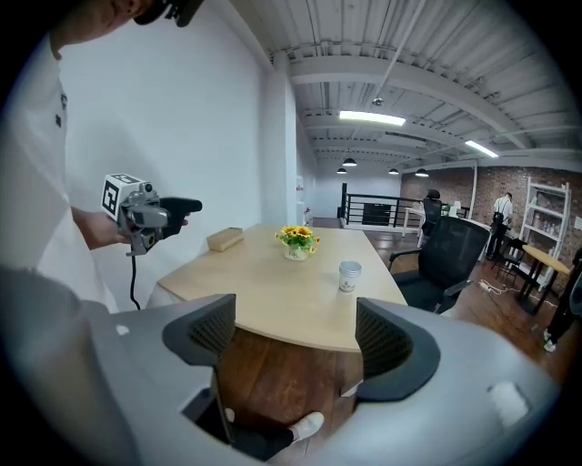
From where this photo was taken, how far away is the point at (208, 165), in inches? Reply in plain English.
The distance between the lens and the point at (208, 165) is 29.1 in.
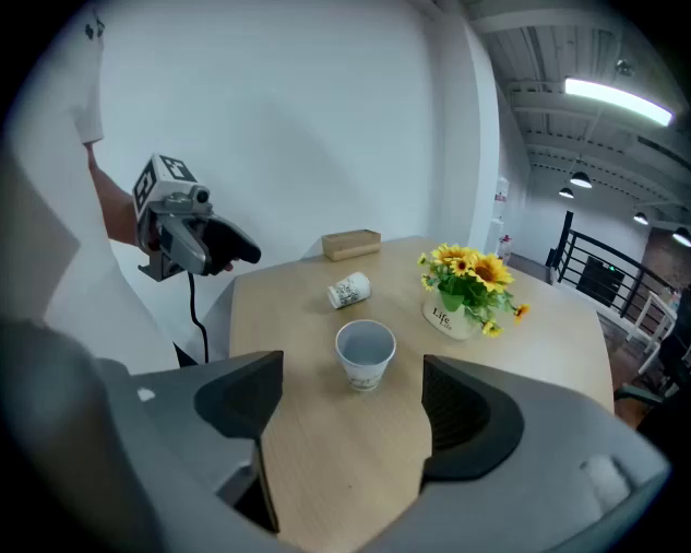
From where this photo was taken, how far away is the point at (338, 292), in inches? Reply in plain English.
The distance between the lens and the point at (338, 292) is 14.3 in.
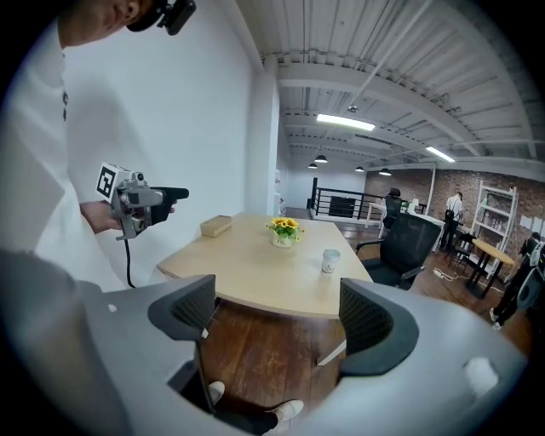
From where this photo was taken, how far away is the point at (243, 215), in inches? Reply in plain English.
The distance between the lens and the point at (243, 215) is 51.8 in.
